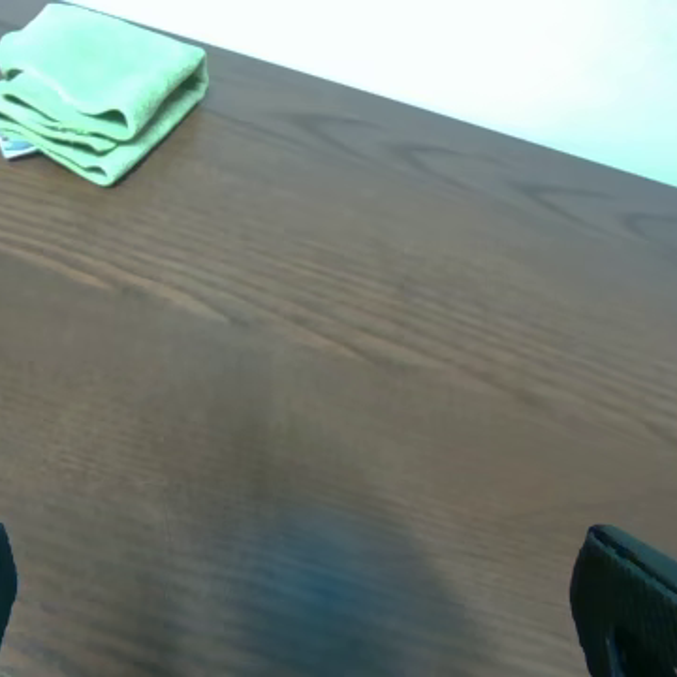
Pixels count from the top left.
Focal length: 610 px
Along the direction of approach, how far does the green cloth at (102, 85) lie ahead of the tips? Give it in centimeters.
About 35.0 cm along the axis.
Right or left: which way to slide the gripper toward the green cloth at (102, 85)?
left
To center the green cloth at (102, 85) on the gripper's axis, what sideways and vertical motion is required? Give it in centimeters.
The gripper should go 11.9 cm to the left and 4.8 cm up.
